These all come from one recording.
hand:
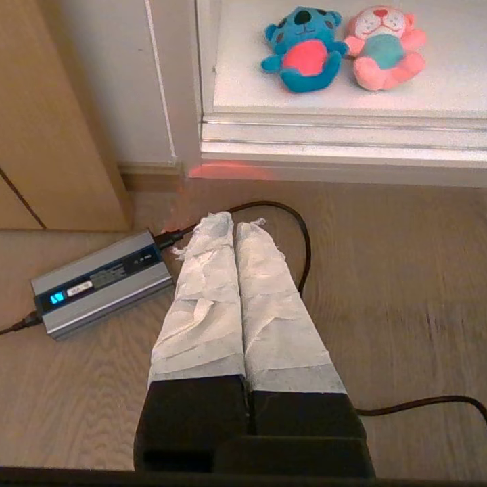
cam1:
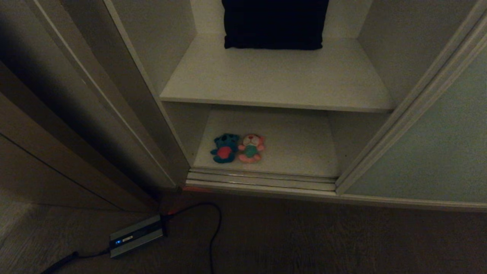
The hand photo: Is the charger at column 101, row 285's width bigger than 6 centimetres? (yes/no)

yes

